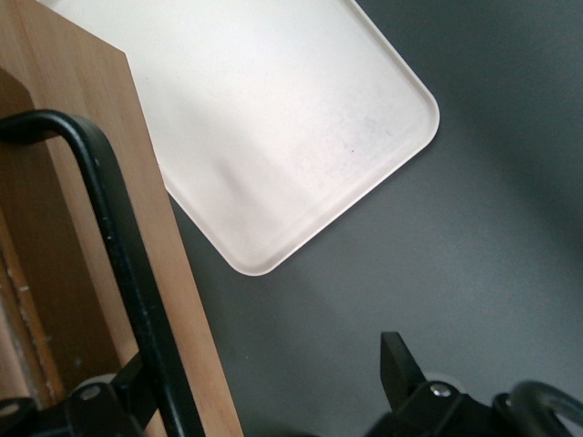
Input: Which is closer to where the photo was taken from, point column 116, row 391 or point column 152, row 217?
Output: The nearer one is point column 116, row 391.
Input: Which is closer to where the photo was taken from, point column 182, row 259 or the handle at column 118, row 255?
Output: The nearer one is the handle at column 118, row 255.
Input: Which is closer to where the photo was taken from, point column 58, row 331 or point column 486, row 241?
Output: The nearer one is point column 58, row 331.
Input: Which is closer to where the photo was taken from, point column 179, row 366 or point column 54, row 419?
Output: The nearer one is point column 54, row 419.
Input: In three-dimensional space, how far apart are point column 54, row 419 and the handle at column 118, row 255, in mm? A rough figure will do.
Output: It comes to 46 mm.
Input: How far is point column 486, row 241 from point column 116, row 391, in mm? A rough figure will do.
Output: About 360 mm apart.
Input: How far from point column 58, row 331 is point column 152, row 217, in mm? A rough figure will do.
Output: Straight line: 82 mm.
